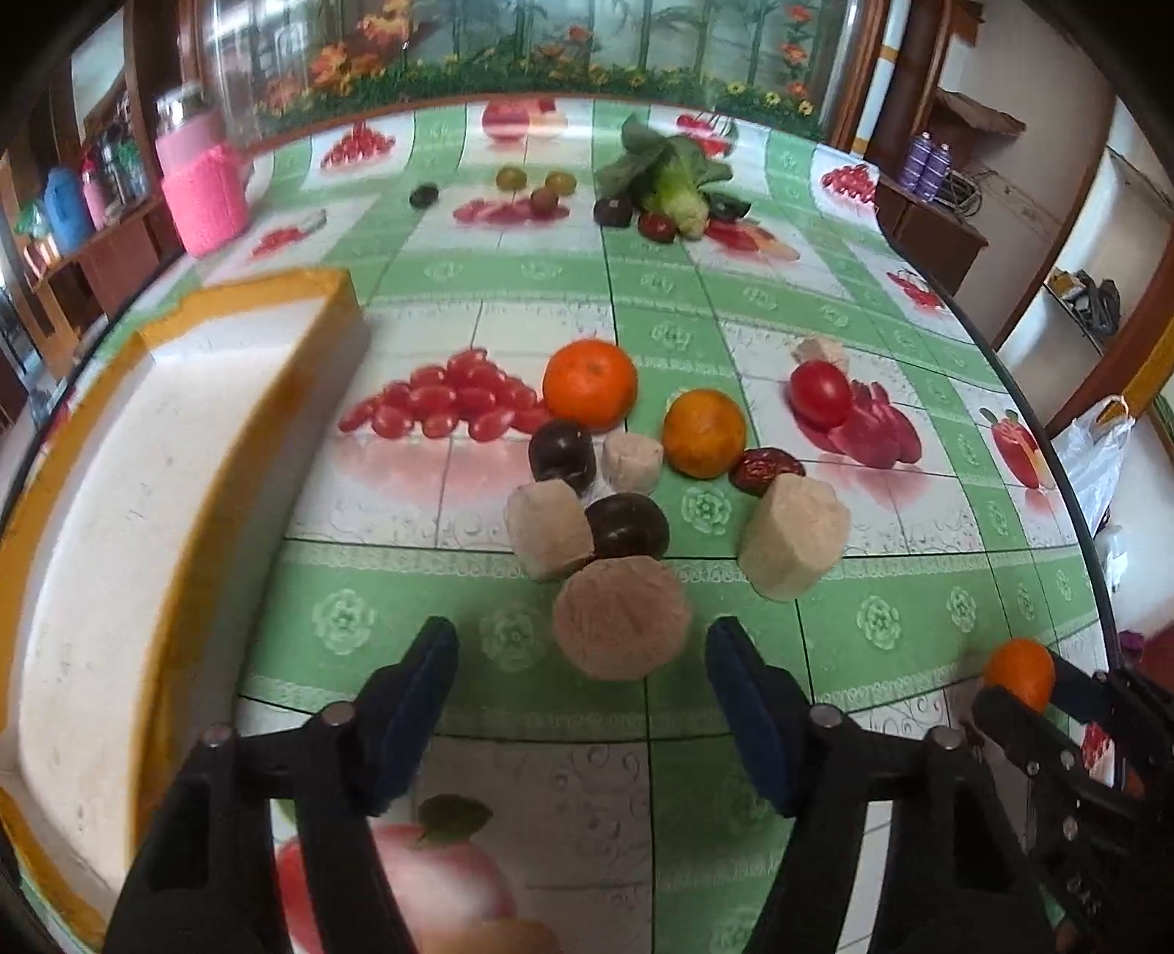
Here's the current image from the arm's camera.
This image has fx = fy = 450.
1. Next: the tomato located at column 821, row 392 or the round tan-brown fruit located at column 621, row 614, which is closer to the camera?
the round tan-brown fruit
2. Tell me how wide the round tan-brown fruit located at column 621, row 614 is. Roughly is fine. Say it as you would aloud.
three centimetres
